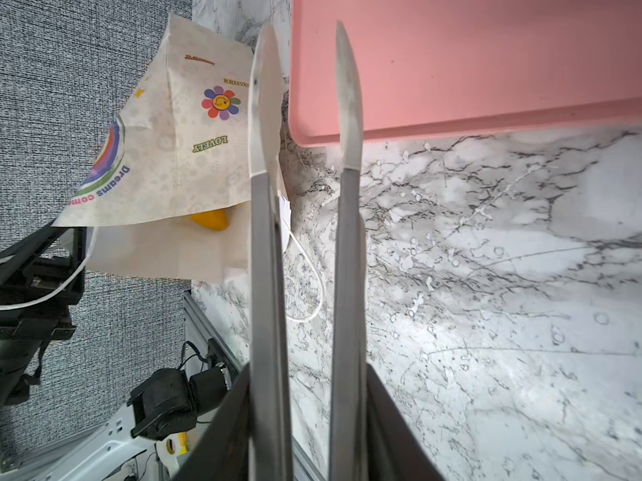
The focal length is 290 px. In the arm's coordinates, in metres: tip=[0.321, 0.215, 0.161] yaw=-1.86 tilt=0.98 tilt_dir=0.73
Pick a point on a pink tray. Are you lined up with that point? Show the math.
Pink tray: pixel (489, 51)
Going straight down, the gripper lands at: (485, 296)
Offset right in the picture ~ 0.004 m
Offset up in the picture ~ 0.145 m
Picture right, in the arm's axes = (cos(yaw), sin(yaw)) = (cos(-1.86), sin(-1.86)) = (-0.285, -0.958)
Picture up, in the arm's axes = (-sin(yaw), cos(yaw)) = (0.958, -0.285)
Move = offset right * picture right + offset up * picture up = 0.004 * (-0.285, -0.958) + 0.145 * (0.958, -0.285) = (0.138, -0.045) m
Goal = tip + move = (0.321, 0.215) + (0.138, -0.045) = (0.459, 0.170) m
Distance to move = sqrt(0.138**2 + (-0.045)**2) = 0.145 m
Lined up (within 0.02 m)? 0.145 >= 0.02, so no
